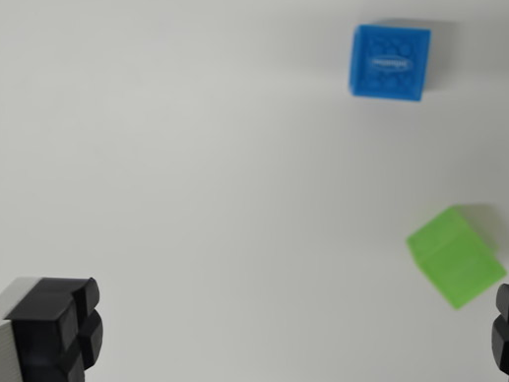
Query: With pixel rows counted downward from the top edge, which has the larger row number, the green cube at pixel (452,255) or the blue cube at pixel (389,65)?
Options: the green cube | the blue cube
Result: the green cube
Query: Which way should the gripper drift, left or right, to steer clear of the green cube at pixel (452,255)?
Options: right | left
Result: left
